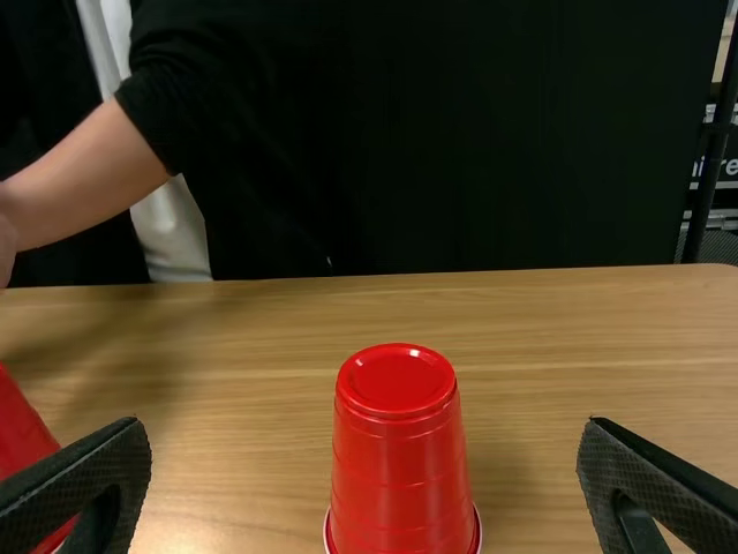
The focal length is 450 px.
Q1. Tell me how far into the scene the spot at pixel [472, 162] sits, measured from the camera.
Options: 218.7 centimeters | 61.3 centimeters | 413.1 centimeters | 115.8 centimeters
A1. 61.3 centimeters

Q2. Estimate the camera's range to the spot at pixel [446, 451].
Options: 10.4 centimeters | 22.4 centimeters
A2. 22.4 centimeters

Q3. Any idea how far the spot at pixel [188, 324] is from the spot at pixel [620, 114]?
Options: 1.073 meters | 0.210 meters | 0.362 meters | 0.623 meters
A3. 0.623 meters

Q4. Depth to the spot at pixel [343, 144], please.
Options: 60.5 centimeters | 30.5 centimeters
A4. 60.5 centimeters

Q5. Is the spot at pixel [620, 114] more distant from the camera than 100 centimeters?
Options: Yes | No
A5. No

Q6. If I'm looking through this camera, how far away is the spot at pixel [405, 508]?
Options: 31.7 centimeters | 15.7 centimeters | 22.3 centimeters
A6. 22.3 centimeters

